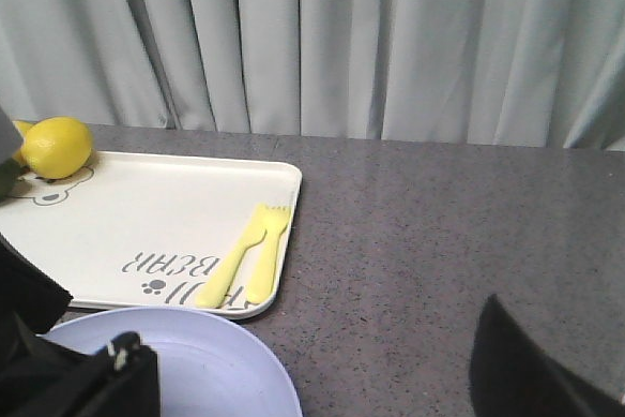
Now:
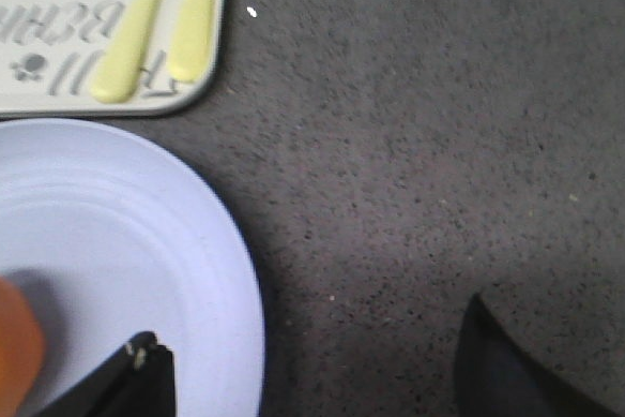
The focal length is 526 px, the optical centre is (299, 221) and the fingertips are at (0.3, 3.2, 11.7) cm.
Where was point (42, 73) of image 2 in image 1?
[161, 290]
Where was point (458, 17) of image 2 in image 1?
[430, 288]
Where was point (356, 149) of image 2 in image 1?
[366, 355]
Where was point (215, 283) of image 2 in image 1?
out of view
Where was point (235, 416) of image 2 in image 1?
out of view
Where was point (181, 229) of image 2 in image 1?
[246, 385]
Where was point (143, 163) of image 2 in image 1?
[225, 339]
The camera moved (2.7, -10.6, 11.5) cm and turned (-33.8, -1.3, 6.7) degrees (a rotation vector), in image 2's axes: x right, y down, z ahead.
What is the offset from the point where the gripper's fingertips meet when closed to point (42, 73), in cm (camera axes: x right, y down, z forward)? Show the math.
In image 1: (161, 290)
Lens distortion: small
Without the rotation = (161, 290) rotated by (33.8, 1.3, -6.7) degrees = (152, -20)
Parallax in x = 152 - 42 = 110 px
Pixels from centre = 152 - 299 = -147 px
Depth = (focal length * move right - pixels from centre * move ahead) / parallax = (526 * 2.7 - (-147) * 11.5) / 110 = (1420.2 - (-1690.5)) / 110 = 3110.7 / 110 = 28.3 cm
Right of the camera = (x - centre x) * depth / focal length = (42 - 299) * 28.3 / 526 = -13.8 cm
Down from the camera = (y - centre y) * depth / focal length = (73 - 221) * 28.3 / 526 = -8.0 cm
From the fingertips = (right, down, depth) - fingertips = (-13.8, -8.0, 28.3) - (0.3, 3.2, 11.7) = (-14.1, -11.2, 16.6) cm
Would closing now pinch that exact spot? no
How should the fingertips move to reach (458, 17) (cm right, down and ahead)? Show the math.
In image 1: (430, 288)
Lens distortion: small
Without the rotation = (430, 288) rotated by (33.8, 1.3, -6.7) degrees = (447, -62)
Parallax in y = -62 - 17 = -79 px
Pixels from centre = -62 - 221 = -283 px
Depth = (focal length * move down - pixels from centre * move ahead) / parallax = (526 * (-10.6) - (-283) * 11.5) / (-79) = (-5575.6 - (-3254.5)) / (-79) = -2321.1 / (-79) = 29.4 cm
Right of the camera ≈ 8.8 cm
Down from the camera ≈ -11.3 cm
From the fingertips = (right, down, depth) - fingertips = (8.8, -11.3, 29.4) - (0.3, 3.2, 11.7) = (8.5, -14.5, 17.7) cm
Would closing now pinch that exact spot? no
